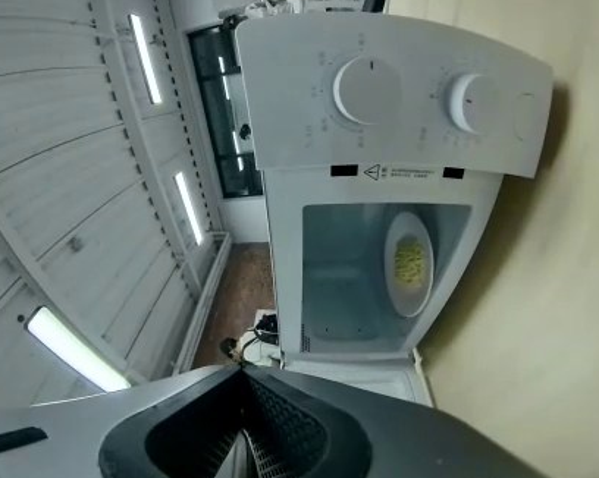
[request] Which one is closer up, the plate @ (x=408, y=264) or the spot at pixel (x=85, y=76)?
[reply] the plate @ (x=408, y=264)
